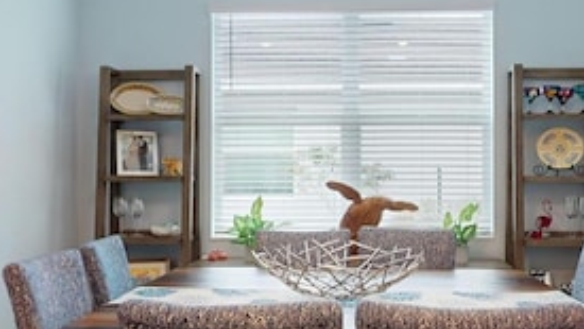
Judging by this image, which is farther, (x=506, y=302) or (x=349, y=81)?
(x=349, y=81)

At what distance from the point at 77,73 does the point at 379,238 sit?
227 cm

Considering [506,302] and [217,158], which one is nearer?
[506,302]

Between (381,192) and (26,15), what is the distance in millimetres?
2159

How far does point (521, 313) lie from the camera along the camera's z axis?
4.19 ft

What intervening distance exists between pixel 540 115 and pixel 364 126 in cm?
102

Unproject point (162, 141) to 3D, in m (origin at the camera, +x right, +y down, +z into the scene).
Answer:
(-0.76, -0.14, 4.24)

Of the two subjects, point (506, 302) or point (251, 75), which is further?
point (251, 75)

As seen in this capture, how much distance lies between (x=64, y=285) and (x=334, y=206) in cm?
225

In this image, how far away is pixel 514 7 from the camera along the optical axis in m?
4.06

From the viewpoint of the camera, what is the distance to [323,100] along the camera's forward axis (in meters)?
4.23

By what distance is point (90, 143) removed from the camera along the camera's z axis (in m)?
4.33

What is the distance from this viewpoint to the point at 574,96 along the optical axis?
3.93m

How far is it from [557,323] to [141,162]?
3.19m

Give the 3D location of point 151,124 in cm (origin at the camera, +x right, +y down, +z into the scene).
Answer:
(-83, -24, 426)

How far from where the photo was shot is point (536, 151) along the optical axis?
398 cm

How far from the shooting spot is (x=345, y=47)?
13.8 ft

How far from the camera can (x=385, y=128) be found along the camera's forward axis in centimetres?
419

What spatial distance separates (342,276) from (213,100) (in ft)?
7.79

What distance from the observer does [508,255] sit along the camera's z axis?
13.1ft

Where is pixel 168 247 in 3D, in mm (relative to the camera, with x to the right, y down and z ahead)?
(-723, 492, 4218)
